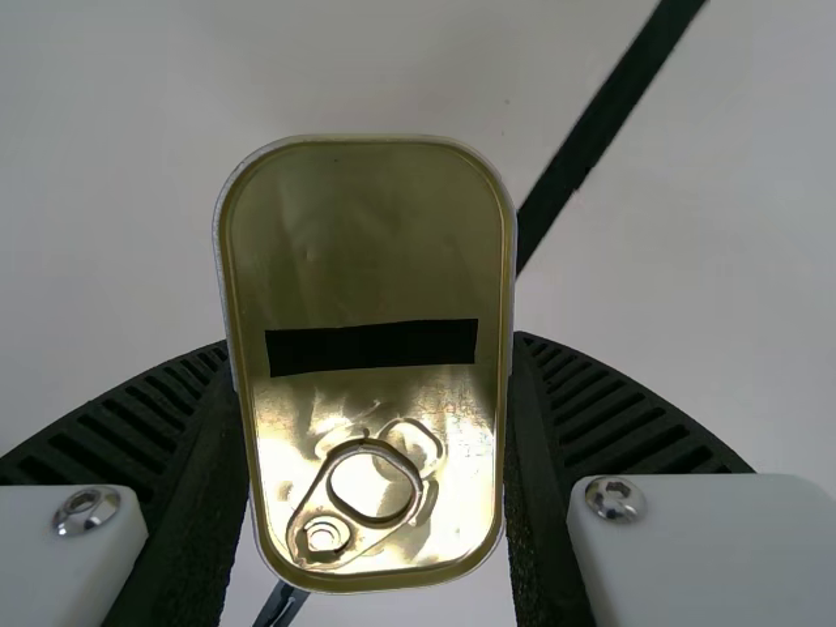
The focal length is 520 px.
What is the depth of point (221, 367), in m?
0.10
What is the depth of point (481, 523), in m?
0.11
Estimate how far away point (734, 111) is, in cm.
24.5
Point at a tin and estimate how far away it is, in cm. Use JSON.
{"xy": [367, 261], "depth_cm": 9.8}
